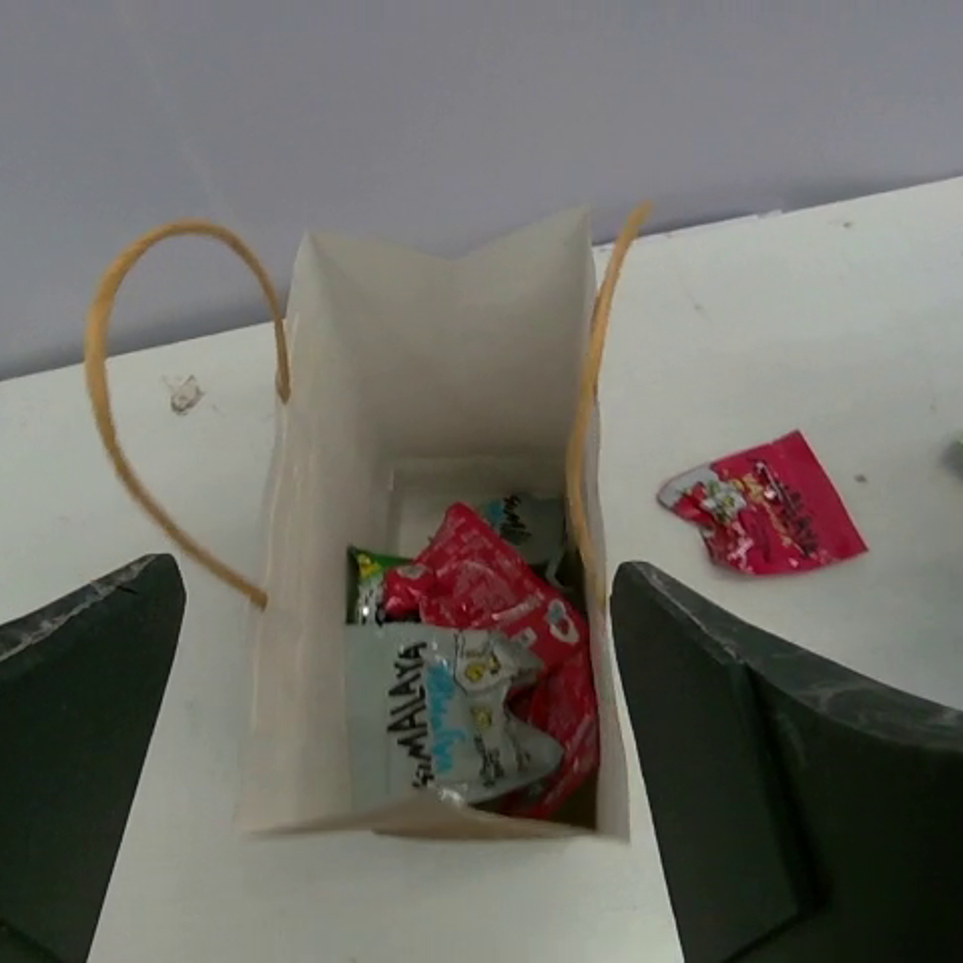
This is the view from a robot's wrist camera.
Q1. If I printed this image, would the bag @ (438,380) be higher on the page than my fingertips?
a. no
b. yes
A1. b

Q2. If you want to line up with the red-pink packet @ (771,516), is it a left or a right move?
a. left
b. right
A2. b

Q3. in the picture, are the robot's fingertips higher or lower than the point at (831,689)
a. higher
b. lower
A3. a

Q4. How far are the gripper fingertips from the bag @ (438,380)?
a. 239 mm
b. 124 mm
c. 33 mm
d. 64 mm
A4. a

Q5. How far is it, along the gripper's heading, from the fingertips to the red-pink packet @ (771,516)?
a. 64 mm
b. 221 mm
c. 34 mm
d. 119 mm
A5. b

